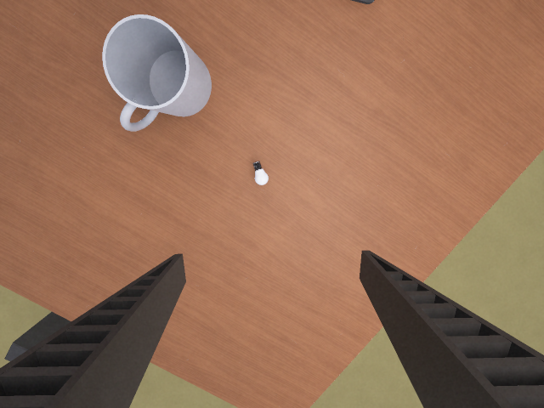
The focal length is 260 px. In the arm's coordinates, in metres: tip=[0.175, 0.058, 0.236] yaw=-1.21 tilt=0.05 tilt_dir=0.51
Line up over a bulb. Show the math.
Bulb: pixel (260, 173)
Spot straight below the gripper: (272, 181)
Gap right in the picture ~ -0.016 m
Gap up in the picture ~ 0.014 m
Picture right, in the arm's axes = (cos(yaw), sin(yaw)) = (cos(-1.21), sin(-1.21)) = (0.353, -0.936)
Picture up, in the arm's axes = (-sin(yaw), cos(yaw)) = (0.936, 0.353)
Move = gap right * picture right + gap up * picture up = -0.016 * (0.353, -0.936) + 0.014 * (0.936, 0.353) = (0.007, 0.020) m
New position = tip + move = (0.175, 0.058) + (0.007, 0.020) = (0.182, 0.078) m
Length of the move = sqrt(0.007**2 + 0.020**2) = 0.021 m
Lined up before moving (within 0.02 m)? 0.021 >= 0.02, so no
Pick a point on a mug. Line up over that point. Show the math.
Mug: pixel (154, 70)
Spot straight below the gripper: (272, 181)
Gap right in the picture ~ -0.157 m
Gap up in the picture ~ 0.153 m
Picture right, in the arm's axes = (cos(yaw), sin(yaw)) = (cos(-1.21), sin(-1.21)) = (0.353, -0.936)
Picture up, in the arm's axes = (-sin(yaw), cos(yaw)) = (0.936, 0.353)
Move = gap right * picture right + gap up * picture up = -0.157 * (0.353, -0.936) + 0.153 * (0.936, 0.353) = (0.088, 0.201) m
New position = tip + move = (0.175, 0.058) + (0.088, 0.201) = (0.263, 0.259) m
Length of the move = sqrt(0.088**2 + 0.201**2) = 0.219 m
Lined up before moving (within 0.02 m)? 0.219 >= 0.02, so no
